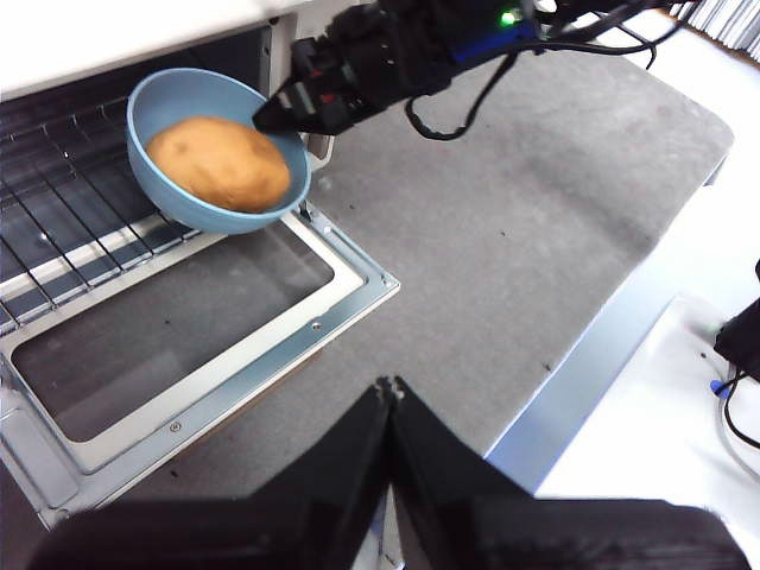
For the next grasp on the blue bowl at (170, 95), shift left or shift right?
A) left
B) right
A)
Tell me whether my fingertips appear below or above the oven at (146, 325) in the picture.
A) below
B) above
A)
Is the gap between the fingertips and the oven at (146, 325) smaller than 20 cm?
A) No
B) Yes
A)
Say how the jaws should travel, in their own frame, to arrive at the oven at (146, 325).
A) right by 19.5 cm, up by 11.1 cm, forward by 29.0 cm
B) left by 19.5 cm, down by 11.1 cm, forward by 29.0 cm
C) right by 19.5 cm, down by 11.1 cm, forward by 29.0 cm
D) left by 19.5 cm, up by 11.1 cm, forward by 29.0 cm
B)
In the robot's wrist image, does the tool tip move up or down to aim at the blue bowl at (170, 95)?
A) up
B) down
A)
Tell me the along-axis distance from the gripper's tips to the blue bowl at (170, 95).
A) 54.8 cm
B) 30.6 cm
B)
